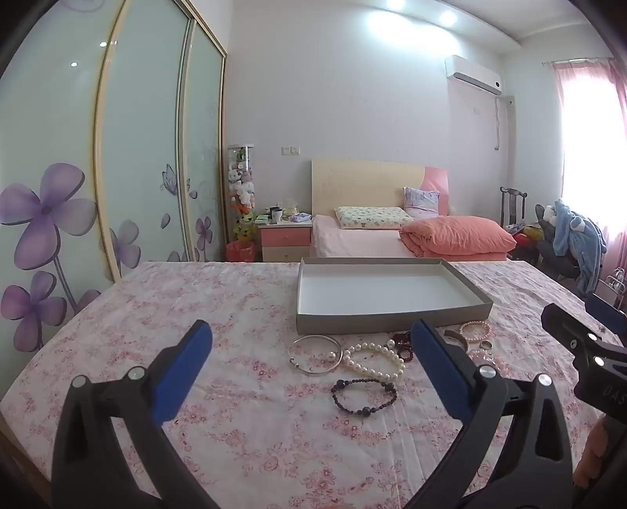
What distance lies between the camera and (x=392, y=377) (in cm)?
23.9

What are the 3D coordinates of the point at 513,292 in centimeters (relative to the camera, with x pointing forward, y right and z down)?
(39.7, 45.2, 8.3)

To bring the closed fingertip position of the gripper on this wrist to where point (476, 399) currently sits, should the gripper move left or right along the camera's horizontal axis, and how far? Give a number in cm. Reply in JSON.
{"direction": "right", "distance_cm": 5.2}

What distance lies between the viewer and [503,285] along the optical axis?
1.429ft

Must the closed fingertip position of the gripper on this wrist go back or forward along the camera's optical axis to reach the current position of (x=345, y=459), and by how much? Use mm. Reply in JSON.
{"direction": "forward", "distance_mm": 21}

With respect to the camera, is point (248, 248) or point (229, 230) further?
point (229, 230)

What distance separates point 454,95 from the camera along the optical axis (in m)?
1.969

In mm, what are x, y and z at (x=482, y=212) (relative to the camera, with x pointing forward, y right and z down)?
(2483, 2169, -558)

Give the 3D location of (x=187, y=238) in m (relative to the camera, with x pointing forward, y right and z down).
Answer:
(1.524, -0.879, -0.119)

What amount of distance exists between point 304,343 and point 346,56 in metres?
2.672

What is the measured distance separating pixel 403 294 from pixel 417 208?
2047 millimetres

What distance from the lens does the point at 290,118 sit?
2064 mm

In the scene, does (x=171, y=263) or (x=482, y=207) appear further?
(x=482, y=207)

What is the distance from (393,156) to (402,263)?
2.113 meters

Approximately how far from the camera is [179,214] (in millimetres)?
1416

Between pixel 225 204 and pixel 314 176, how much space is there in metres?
0.939

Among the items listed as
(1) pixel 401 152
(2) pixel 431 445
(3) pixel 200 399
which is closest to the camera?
(2) pixel 431 445

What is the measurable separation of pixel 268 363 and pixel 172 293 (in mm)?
271

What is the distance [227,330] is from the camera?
1.063 feet

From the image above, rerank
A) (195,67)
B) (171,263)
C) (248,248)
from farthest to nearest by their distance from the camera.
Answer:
(248,248) → (195,67) → (171,263)

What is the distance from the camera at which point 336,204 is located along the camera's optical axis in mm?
2293

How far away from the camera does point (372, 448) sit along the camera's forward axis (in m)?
0.160

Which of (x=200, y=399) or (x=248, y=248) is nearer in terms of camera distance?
(x=200, y=399)

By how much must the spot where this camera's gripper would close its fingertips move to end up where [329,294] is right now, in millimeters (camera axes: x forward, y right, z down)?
(294, 31, 34)

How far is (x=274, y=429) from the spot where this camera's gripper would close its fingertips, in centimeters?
14.4

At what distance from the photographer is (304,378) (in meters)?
0.249

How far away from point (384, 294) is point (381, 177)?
207.0cm
